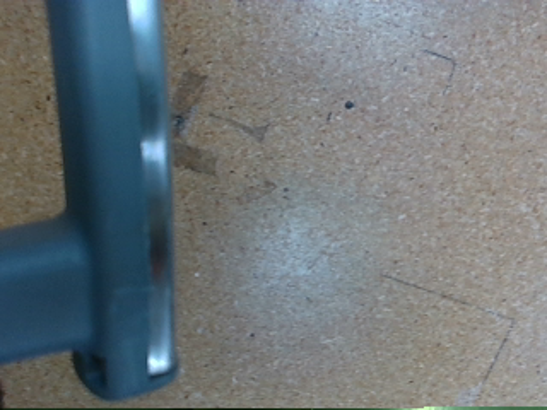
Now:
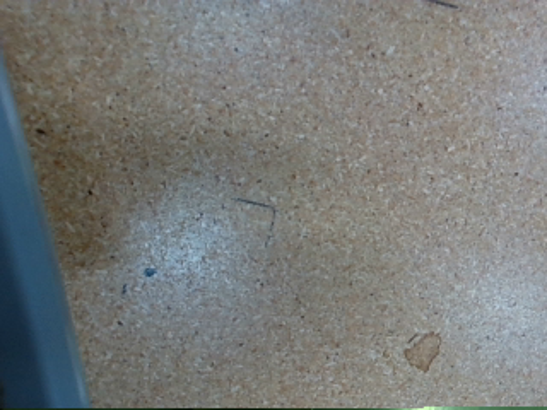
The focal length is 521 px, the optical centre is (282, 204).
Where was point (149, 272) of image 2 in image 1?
[349, 105]
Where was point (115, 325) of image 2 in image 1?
[318, 145]
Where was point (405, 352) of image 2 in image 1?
out of view
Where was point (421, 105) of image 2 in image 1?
out of view
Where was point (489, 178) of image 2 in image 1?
out of view
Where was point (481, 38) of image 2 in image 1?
out of view
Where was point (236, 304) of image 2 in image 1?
[412, 143]
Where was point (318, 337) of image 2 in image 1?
[477, 183]
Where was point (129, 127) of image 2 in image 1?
out of view
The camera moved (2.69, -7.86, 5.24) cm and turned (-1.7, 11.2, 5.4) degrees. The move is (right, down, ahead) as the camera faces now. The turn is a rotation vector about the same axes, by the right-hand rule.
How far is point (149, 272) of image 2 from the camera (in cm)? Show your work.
In image 1: (349, 105)
Lens distortion: small
Without the rotation = (349, 105) rotated by (1.7, -11.2, -5.4) degrees = (237, 88)
Parallax in y = 88 − 272 = -184 px
Pixels from centre = 88 − 204 = -116 px
Depth = (focal length × move down − pixels from centre × move ahead) / parallax = (521 × (-7.86) − (-116) × 5.24) / (-184) = (-4095.06 − (-607.84)) / (-184) = -3487.22 / (-184) = 19.0 cm
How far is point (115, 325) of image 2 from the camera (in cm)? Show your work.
In image 1: (318, 145)
Lens distortion: small
Without the rotation = (318, 145) rotated by (1.7, -11.2, -5.4) degrees = (209, 130)
Parallax in y = 130 − 325 = -195 px
Pixels from centre = 130 − 204 = -74 px
Depth = (focal length × move down − pixels from centre × move ahead) / parallax = (521 × (-7.86) − (-74) × 5.24) / (-195) = (-4095.06 − (-387.76)) / (-195) = -3707.3 / (-195) = 19.0 cm
